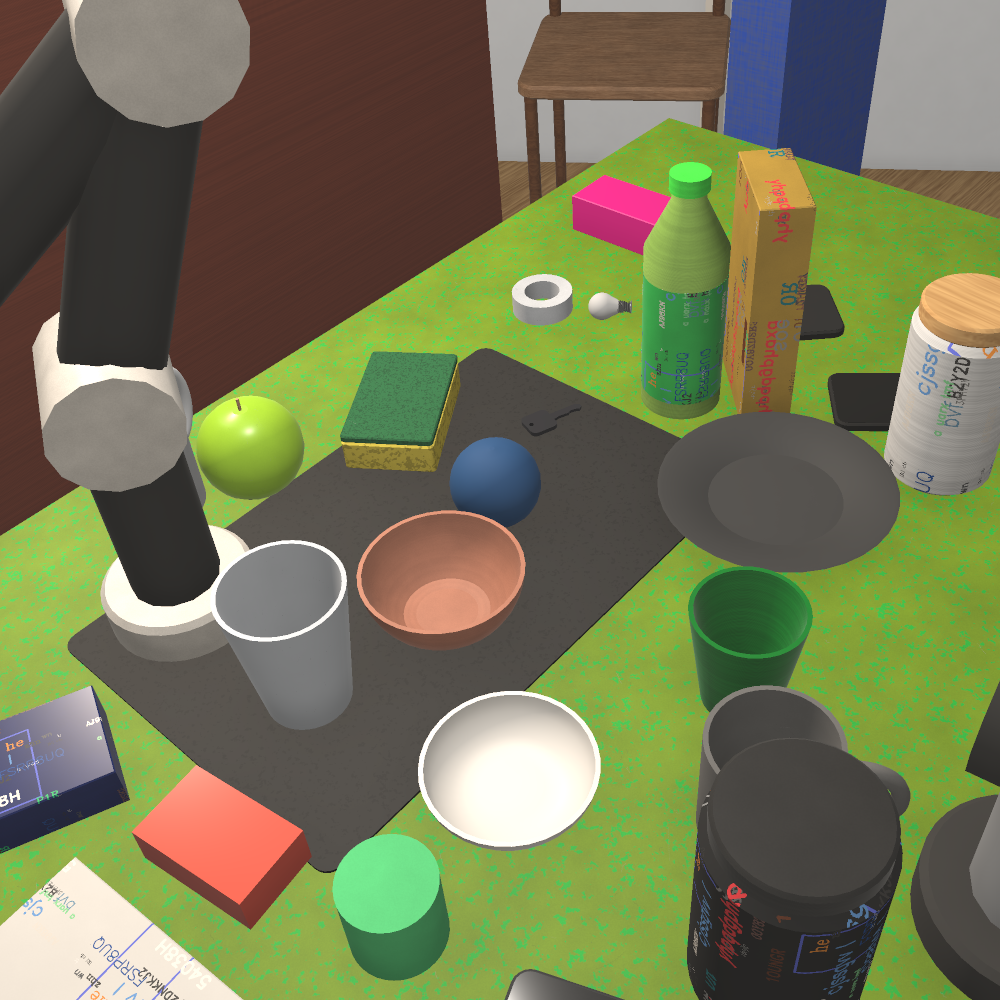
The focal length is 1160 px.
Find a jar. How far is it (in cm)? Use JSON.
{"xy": [949, 388], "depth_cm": 78.8}
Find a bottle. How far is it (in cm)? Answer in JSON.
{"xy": [684, 300], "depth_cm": 86.4}
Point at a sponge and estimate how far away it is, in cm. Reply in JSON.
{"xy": [401, 411], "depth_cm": 91.7}
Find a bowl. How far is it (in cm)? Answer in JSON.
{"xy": [442, 579], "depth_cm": 82.1}
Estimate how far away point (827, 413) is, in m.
0.935
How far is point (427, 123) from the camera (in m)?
1.461
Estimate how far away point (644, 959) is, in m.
0.618
